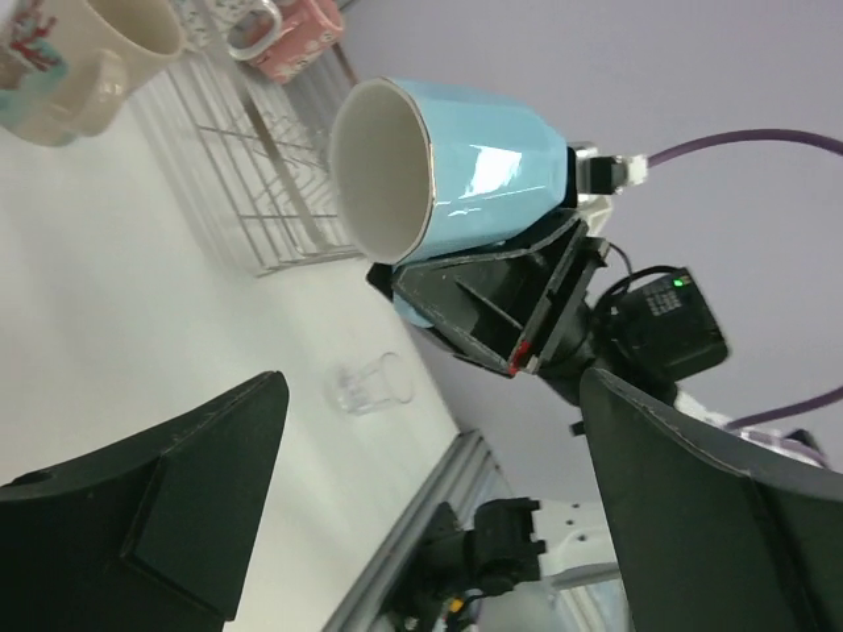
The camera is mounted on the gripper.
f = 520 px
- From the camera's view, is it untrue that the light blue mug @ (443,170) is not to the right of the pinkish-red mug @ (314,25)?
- Yes.
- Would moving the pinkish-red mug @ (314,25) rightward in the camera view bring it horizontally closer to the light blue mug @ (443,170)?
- Yes.
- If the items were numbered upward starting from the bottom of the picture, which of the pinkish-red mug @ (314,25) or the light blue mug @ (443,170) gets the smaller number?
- The light blue mug.
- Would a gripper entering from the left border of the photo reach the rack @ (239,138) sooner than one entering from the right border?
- Yes.
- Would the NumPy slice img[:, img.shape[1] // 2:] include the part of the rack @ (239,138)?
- No.
